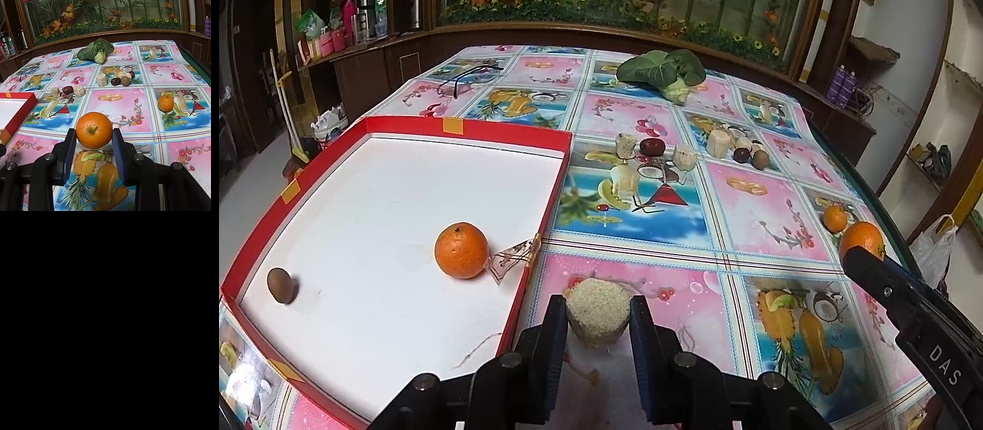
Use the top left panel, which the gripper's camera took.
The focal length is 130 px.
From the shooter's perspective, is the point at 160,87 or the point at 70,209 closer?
the point at 70,209

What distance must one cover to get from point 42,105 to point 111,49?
312mm

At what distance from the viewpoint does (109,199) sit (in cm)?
12.5

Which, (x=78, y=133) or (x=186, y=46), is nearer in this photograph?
(x=78, y=133)

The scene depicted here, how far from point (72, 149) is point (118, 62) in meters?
0.387

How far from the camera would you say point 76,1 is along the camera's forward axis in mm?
953

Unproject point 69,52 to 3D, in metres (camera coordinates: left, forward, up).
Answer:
(0.163, 0.557, 0.247)

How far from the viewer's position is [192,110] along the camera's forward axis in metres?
0.216

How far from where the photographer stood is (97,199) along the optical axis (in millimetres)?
127

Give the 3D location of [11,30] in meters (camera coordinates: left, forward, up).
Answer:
(1.113, 1.088, 0.899)

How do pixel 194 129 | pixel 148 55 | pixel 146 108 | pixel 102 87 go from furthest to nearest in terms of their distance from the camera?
1. pixel 148 55
2. pixel 102 87
3. pixel 146 108
4. pixel 194 129

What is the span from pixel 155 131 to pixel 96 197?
132 mm

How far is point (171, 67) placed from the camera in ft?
1.174

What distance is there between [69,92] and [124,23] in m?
1.118

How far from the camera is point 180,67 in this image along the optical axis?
358 millimetres

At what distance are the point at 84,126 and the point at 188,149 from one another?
0.518 feet

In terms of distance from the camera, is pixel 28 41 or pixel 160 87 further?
pixel 28 41

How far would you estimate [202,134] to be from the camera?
171 mm

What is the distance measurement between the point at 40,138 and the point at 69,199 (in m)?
0.127

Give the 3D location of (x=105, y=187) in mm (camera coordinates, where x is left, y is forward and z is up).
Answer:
(-2, 138, -102)

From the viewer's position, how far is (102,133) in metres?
0.104

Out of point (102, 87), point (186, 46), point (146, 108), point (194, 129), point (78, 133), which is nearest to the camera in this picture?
point (78, 133)

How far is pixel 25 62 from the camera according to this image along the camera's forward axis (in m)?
1.284
